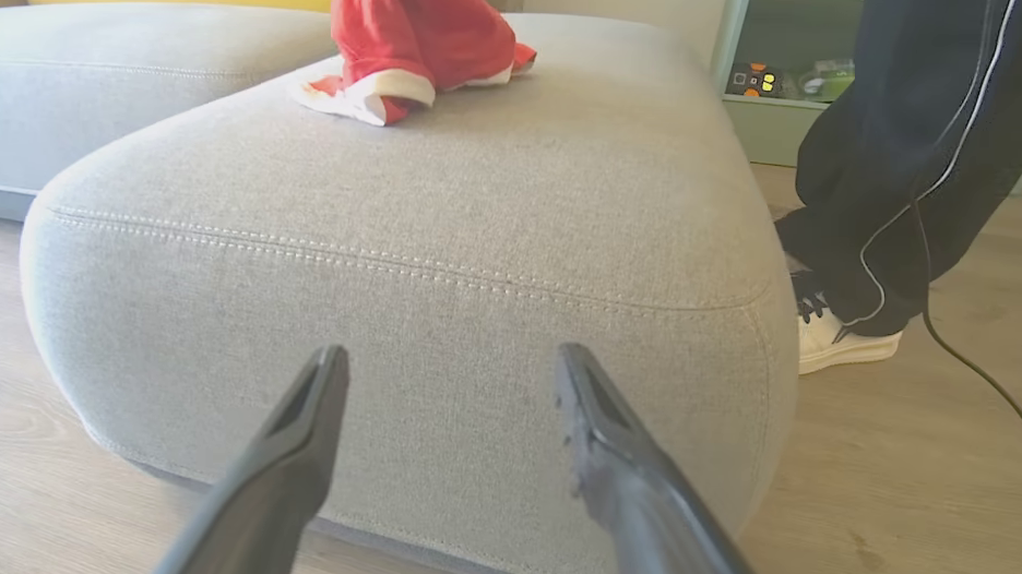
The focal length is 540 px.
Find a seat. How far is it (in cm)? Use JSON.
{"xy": [426, 192], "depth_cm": 35.7}
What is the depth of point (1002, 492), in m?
0.576
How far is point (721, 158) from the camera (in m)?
0.414
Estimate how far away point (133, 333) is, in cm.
37.3
